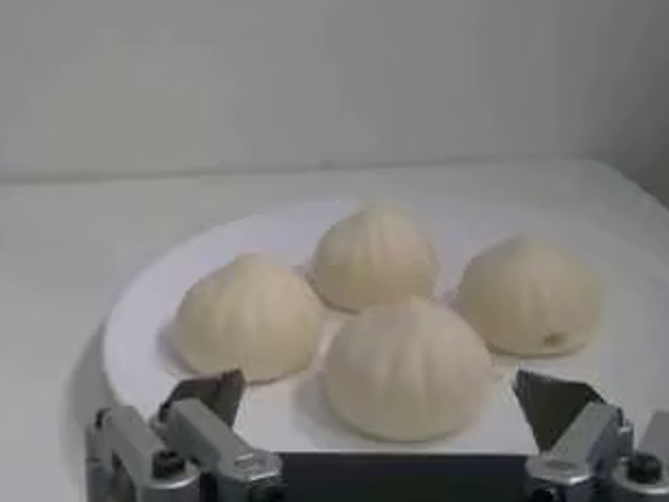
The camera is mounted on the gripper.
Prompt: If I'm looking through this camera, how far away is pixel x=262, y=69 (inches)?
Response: 24.8 inches.

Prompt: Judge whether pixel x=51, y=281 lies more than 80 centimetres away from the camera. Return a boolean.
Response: False

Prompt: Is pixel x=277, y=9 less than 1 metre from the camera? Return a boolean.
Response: True

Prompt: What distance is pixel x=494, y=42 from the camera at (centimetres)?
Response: 63.0 centimetres.

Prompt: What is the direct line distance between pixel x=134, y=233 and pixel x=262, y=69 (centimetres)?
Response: 18.2 centimetres.

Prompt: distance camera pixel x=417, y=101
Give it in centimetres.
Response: 65.0 centimetres.

